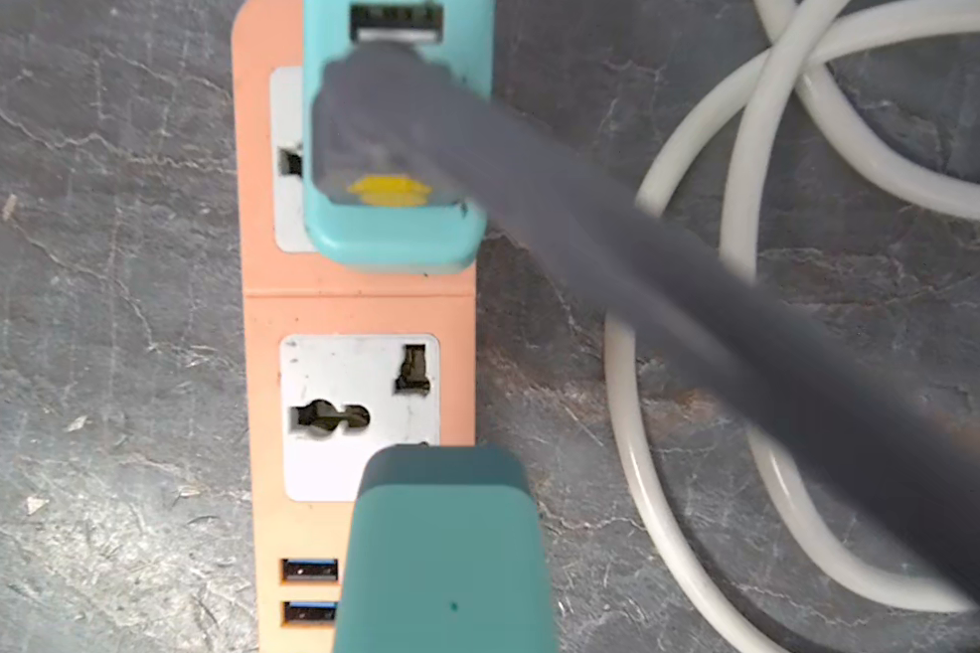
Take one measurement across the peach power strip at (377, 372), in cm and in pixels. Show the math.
Actual span ≈ 4.8 cm
Opposite edges: (248, 378), (473, 368)
Apparent span = √((473 - 248)² + (378 - 368)²) = 225 px
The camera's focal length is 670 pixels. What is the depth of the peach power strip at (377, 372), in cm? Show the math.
Distance = focal length × actual span / apparent span = 670 × 4.8 / 225 = 14.3 cm
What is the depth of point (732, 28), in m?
0.16
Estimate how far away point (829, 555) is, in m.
0.15
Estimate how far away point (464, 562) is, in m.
0.08
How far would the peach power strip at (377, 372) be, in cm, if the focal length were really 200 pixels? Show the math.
Distance = focal length × actual span / apparent span = 200 × 4.8 / 225 = 4.3 cm
